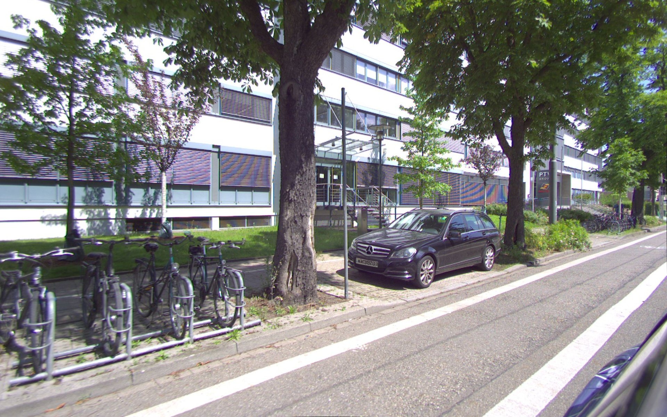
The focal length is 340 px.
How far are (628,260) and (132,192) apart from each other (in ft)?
57.1

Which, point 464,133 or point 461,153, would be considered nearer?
point 464,133

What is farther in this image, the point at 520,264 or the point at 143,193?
the point at 143,193

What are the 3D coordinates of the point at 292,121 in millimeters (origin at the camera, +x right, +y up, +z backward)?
(-540, 1176, -5081)

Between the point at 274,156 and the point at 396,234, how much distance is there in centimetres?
1317

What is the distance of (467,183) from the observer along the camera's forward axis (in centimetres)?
3252

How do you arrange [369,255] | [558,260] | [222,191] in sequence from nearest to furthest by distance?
[369,255] < [558,260] < [222,191]

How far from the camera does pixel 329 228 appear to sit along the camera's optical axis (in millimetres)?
16788

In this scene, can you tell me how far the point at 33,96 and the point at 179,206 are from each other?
333 inches

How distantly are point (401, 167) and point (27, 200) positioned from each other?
63.9ft

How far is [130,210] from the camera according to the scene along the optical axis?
47.8 feet

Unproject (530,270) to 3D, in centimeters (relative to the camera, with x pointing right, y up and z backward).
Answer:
(479, -151, -821)

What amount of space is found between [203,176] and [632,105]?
99.1 feet

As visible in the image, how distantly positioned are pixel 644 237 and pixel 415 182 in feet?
40.8

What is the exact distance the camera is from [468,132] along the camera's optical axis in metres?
10.8

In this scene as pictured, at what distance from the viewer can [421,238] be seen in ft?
21.9

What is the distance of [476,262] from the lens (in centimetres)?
812

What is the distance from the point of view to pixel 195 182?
642 inches

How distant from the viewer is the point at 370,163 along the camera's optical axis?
72.4 ft

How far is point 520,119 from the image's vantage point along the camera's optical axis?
1067cm

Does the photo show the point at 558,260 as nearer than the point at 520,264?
No

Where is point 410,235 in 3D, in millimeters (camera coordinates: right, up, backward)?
(1639, -586, -6906)

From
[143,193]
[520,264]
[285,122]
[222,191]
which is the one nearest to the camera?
[285,122]
